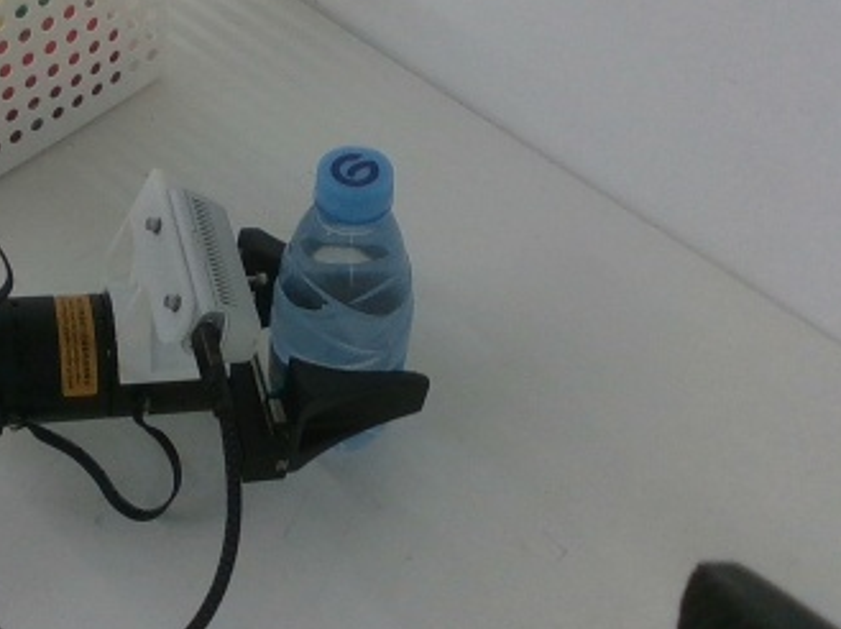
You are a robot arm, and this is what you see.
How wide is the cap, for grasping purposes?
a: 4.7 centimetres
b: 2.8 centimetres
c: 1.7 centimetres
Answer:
b
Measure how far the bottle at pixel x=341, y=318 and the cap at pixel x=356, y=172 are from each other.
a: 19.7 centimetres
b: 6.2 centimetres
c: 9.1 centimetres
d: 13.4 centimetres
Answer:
b
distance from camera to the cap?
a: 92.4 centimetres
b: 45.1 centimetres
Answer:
b
